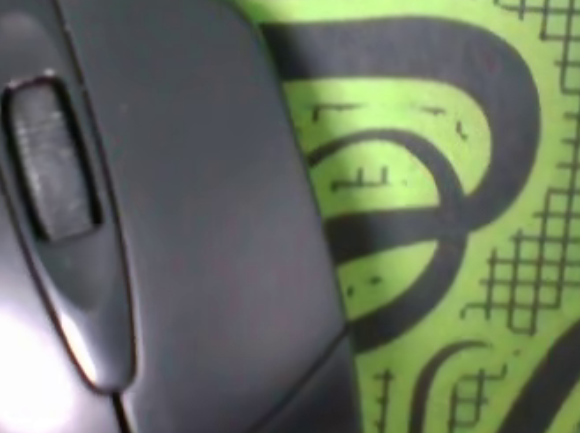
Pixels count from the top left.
What is the depth value of the point at (x=527, y=192)? (Unit: centimetres)
15.7
the point at (x=431, y=110) or the point at (x=237, y=321) nearer to camera
point at (x=237, y=321)
Can you tell how far the point at (x=50, y=402) is from the camera? (Unit: centimetres)
11.5
What distance is the point at (x=450, y=90) from the camera at? (Unit: centimetres)
15.2
Report the depth value at the point at (x=561, y=129). (Unit: centimetres)
15.6
Work out how far the point at (x=376, y=238) is from the camera's viewpoint. (Unit: centimetres)
15.4
What's the as-the-crow-flies distance from the point at (x=376, y=238) to the point at (x=450, y=90)? (Unit: centimetres)
2.3
Measure how far the point at (x=50, y=402) and the point at (x=431, y=110) are from each other. (Unit: centimetres)
6.8
